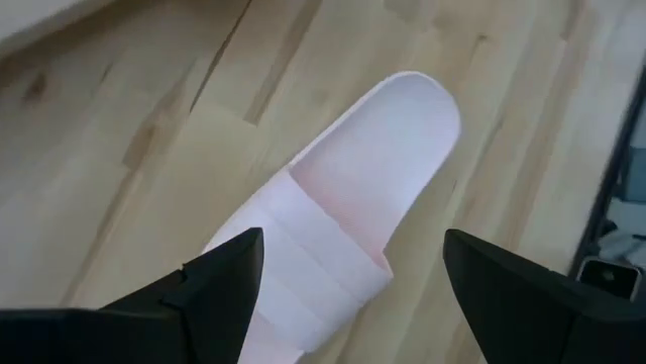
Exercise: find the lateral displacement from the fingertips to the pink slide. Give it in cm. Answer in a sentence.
The left/right gap between the gripper fingers and the pink slide measures 2.1cm to the right.
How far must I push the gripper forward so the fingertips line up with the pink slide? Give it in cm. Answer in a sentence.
The approach-axis offset between the TCP and the pink slide is 13.2cm.
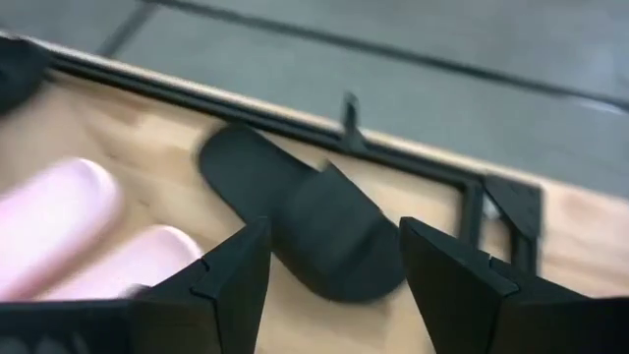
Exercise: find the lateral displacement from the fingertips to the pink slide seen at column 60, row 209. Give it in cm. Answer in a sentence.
The left/right gap between the gripper fingers and the pink slide seen at column 60, row 209 measures 22.9cm to the left.
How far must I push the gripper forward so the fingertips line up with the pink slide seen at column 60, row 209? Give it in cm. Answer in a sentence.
The approach-axis offset between the TCP and the pink slide seen at column 60, row 209 is 15.1cm.
